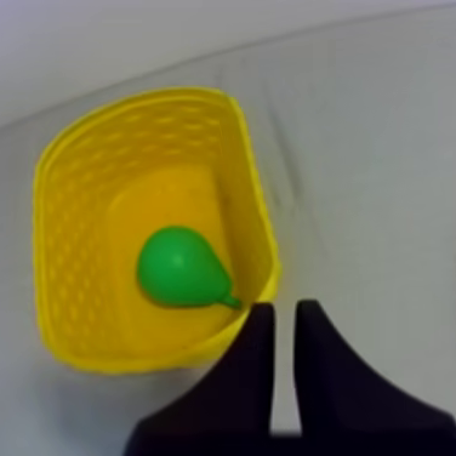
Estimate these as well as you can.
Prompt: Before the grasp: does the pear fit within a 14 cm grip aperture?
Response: Yes

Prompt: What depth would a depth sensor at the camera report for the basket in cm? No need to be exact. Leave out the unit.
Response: 37

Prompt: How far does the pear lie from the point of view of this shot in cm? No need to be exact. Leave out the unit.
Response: 38

